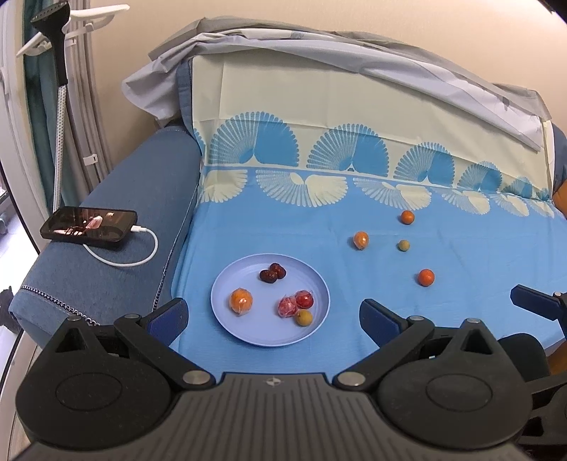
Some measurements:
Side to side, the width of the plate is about 204 mm.
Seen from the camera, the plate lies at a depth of 467 mm.
